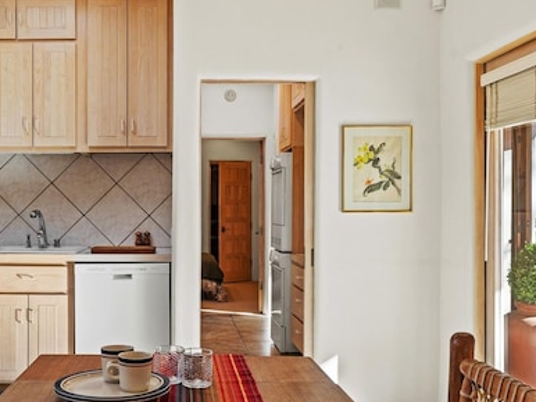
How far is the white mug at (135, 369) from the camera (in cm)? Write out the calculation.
Edges: (134, 349), (134, 393)
Physical span ≈ 9.7 cm
Span in the image = 393 − 349 = 44 px
Focal length ≈ 690 px
Depth = focal length × physical span ÷ span in the image = 690 × 9.7 ÷ 44 = 152.1 cm
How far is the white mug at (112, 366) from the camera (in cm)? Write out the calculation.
Edges: (117, 344), (117, 383)
Physical span ≈ 9.1 cm
Span in the image = 383 − 344 = 39 px
Depth = focal length × physical span ÷ span in the image = 690 × 9.1 ÷ 39 = 161.0 cm
